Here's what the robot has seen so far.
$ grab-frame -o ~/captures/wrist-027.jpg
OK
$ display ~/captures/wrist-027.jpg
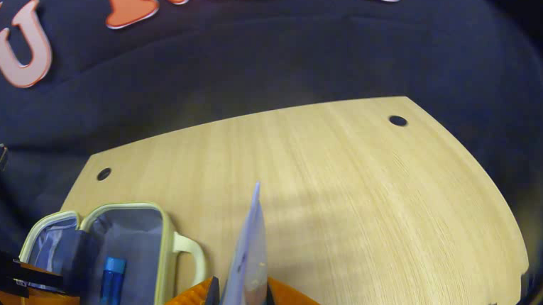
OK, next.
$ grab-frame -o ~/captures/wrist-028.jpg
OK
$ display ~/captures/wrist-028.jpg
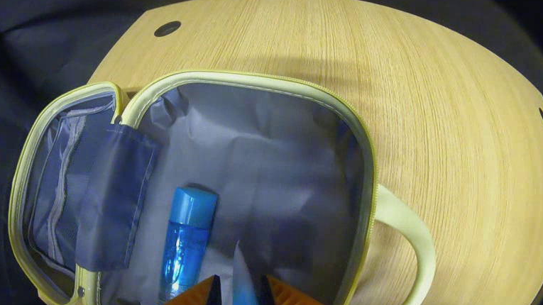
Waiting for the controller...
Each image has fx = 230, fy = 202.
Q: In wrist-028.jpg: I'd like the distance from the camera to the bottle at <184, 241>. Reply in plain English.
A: Along the camera's viewing axis, the bottle at <184, 241> is 0.162 m out.
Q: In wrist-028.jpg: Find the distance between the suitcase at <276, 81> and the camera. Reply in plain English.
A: The depth of the suitcase at <276, 81> is 0.167 m.
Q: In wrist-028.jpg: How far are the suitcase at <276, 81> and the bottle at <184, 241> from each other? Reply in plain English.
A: The bottle at <184, 241> lies at a distance from the suitcase at <276, 81> of about 0.162 m.
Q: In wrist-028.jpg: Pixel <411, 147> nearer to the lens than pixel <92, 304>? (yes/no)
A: no
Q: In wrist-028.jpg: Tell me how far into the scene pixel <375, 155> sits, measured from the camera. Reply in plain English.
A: Relative to the camera, pixel <375, 155> sits at a depth of 0.132 m.
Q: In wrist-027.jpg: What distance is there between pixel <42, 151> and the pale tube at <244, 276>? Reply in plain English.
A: The estimated distance from the pale tube at <244, 276> to pixel <42, 151> is 0.906 m.
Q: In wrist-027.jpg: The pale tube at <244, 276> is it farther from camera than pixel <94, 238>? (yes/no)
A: no
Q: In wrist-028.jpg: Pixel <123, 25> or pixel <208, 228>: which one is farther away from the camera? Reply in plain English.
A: From the camera's viewpoint, the farther of pixel <123, 25> and pixel <208, 228> is pixel <123, 25>.
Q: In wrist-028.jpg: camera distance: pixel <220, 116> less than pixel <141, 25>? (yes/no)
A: yes
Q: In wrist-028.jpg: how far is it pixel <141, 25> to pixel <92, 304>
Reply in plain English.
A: The distance separating pixel <141, 25> and pixel <92, 304> is roughly 0.577 m.
